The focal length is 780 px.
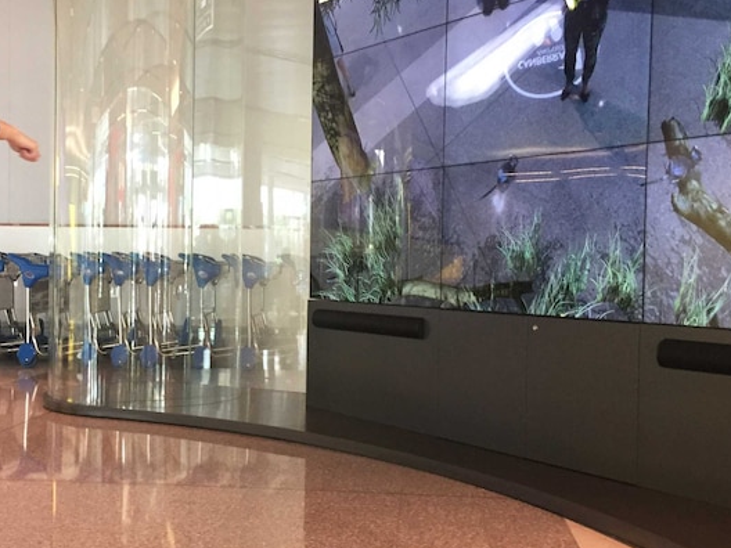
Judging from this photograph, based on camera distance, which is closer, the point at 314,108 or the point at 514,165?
the point at 514,165

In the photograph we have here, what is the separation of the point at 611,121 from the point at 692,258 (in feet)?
2.20

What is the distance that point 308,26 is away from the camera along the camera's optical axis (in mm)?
8829

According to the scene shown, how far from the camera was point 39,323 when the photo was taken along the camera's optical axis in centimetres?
741

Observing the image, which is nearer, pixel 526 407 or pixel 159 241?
pixel 526 407

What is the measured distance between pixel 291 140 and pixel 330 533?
6.16 m

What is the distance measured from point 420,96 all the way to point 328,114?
2.26ft

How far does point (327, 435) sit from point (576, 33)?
2176mm

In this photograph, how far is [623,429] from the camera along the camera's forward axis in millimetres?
3151

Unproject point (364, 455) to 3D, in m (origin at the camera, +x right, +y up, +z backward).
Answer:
(-0.01, -0.86, -3.73)

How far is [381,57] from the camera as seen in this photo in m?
4.31

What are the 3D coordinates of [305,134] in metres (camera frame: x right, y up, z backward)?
(-0.65, 1.50, -8.36)

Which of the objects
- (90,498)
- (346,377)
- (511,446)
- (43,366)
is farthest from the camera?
(43,366)

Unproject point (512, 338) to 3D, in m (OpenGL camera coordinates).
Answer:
(0.65, -0.29, -3.55)

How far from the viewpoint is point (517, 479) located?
10.4 feet

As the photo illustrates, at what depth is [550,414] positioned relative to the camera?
11.2 feet

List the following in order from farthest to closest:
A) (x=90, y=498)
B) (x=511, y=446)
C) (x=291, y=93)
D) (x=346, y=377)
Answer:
(x=291, y=93) > (x=346, y=377) > (x=511, y=446) > (x=90, y=498)

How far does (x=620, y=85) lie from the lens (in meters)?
3.24

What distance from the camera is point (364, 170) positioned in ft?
14.5

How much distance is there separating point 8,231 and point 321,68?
5.98m

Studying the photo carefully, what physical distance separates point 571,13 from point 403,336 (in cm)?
170

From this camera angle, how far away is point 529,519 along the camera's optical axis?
2926 millimetres

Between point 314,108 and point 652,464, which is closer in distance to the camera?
point 652,464
